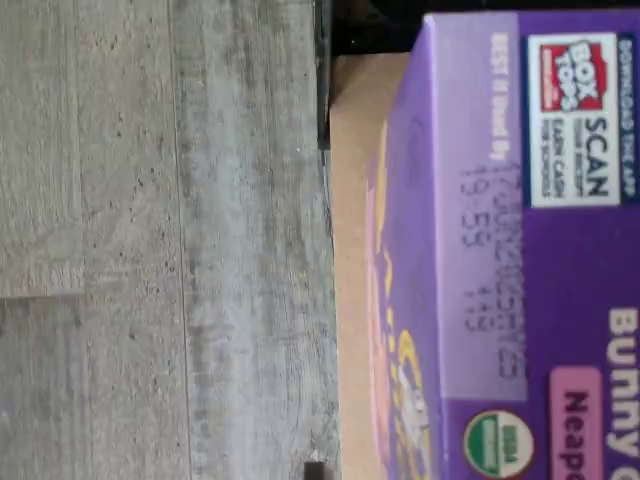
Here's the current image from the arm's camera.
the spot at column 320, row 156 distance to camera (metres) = 0.362
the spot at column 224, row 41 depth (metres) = 0.360
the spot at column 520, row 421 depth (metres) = 0.088
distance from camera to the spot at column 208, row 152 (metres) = 0.360
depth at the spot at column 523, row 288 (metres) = 0.088
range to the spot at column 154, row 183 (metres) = 0.358
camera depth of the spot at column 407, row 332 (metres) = 0.121
